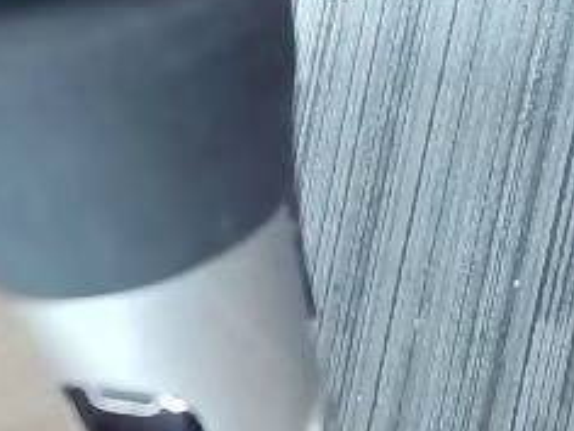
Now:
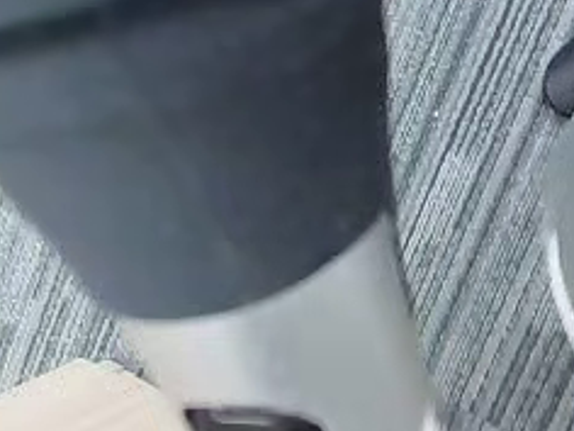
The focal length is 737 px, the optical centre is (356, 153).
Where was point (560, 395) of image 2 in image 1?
out of view
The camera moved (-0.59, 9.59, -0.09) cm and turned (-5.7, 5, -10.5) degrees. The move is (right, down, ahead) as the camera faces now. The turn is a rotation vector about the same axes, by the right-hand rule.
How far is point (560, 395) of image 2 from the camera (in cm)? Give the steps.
Same point in image 1: out of view, so can't triangulate
Depth by eye ≈ 59.3 cm
